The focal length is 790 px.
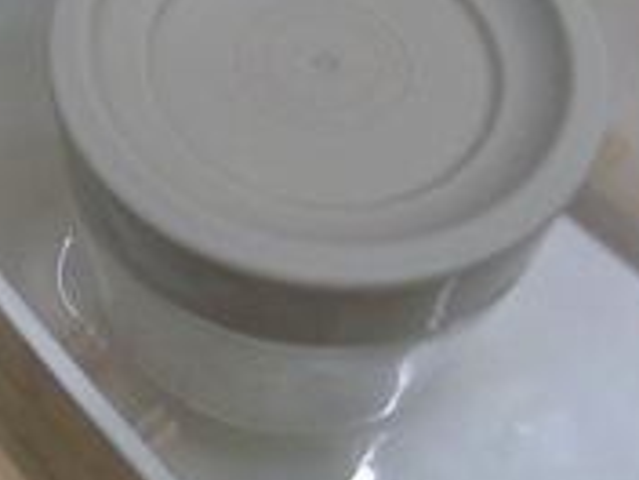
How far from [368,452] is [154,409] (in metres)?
0.05

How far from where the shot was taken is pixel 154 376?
0.573ft

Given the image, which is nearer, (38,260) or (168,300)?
(168,300)

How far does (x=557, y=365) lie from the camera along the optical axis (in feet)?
0.62

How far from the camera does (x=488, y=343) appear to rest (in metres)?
0.19

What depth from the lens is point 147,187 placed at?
9.7 cm

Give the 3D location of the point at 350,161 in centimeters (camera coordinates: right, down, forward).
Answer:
(0.4, -1.1, 10.7)

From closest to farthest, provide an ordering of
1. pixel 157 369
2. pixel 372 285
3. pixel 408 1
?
pixel 372 285 < pixel 408 1 < pixel 157 369

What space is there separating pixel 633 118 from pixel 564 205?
101 millimetres

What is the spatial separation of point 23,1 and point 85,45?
3.9 centimetres

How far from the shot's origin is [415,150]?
109mm

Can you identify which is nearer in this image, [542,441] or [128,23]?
[128,23]

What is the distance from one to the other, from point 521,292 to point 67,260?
0.358 feet

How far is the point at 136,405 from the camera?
0.568 ft

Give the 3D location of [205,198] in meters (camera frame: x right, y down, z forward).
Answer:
(-0.015, -0.005, 0.099)

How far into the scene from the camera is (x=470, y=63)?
0.385 ft

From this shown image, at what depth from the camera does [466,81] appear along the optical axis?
11.6 cm

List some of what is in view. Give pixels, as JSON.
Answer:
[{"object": "clear round jar", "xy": [328, 118]}]
